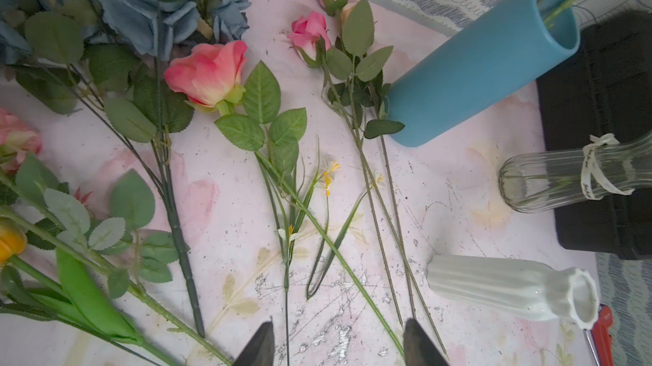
If the photo were mistakenly rotated 180 degrees and then flipped top-to-bottom, which side of centre would the white ribbed vase near (x=530, y=290) be on, left or right?
left
Suppose the picture were reflected as in a mirror. Where would the blue vase near (x=504, y=50) sit relative to the gripper, right or left?
left
